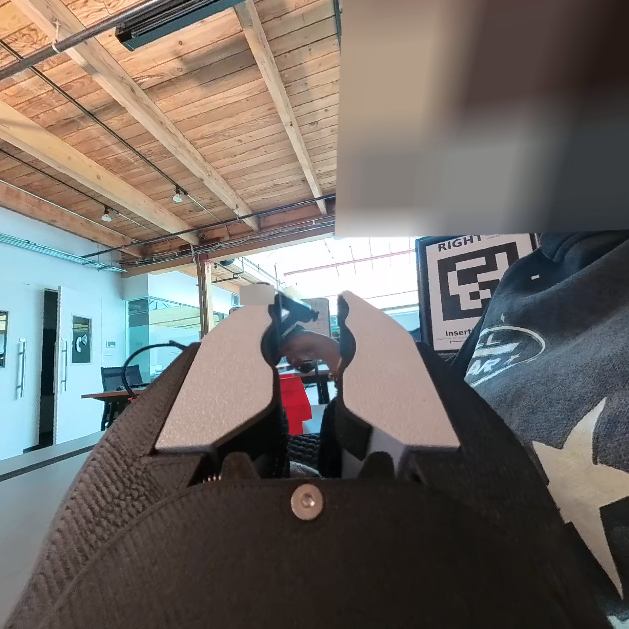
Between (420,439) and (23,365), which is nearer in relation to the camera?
(420,439)

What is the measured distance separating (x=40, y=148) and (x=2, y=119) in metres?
0.30

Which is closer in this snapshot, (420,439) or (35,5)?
(420,439)

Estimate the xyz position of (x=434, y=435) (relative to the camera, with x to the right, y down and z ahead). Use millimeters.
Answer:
(28, 28, 65)

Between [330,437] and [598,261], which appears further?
[330,437]

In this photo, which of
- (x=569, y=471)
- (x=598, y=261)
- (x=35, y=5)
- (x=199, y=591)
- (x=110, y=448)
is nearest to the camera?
(x=199, y=591)

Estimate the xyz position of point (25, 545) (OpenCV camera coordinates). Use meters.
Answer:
(-0.251, 0.201, 0.234)

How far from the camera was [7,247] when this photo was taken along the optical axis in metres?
3.83

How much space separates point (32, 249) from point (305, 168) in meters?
4.35

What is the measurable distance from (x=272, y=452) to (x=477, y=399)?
165 mm

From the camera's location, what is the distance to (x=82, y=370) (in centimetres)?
449.2

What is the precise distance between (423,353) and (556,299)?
0.14m

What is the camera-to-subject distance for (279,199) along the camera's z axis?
14.781 ft

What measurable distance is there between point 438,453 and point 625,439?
75 mm

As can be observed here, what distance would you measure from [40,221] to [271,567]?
20.411ft

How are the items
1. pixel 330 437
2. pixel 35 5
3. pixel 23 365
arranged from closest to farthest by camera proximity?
pixel 330 437 → pixel 35 5 → pixel 23 365

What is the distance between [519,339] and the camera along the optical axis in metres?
0.19

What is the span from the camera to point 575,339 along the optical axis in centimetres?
14.2

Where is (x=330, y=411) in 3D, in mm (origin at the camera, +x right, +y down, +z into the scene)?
(18, 111, 313)

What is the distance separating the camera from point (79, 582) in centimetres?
4.1

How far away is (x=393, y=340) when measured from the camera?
94mm

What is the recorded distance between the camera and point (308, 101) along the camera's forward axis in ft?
9.25

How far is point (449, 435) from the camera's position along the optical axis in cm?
6.5
